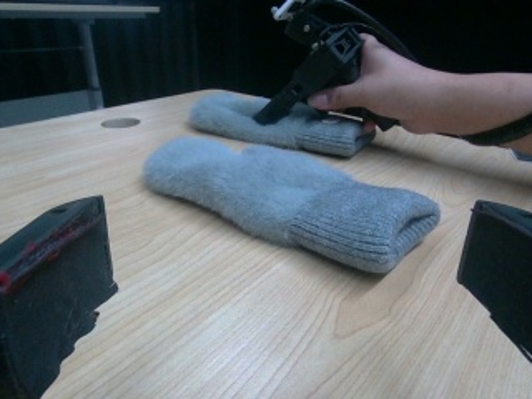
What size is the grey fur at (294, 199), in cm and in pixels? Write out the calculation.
True size ≈ 21.1 cm
Edges: (154, 151), (418, 243)
Size in pixels = √((418 - 154)² + (243 - 151)²) = 280 px
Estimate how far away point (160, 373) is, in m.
0.150
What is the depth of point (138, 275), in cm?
20.6
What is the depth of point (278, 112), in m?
0.396
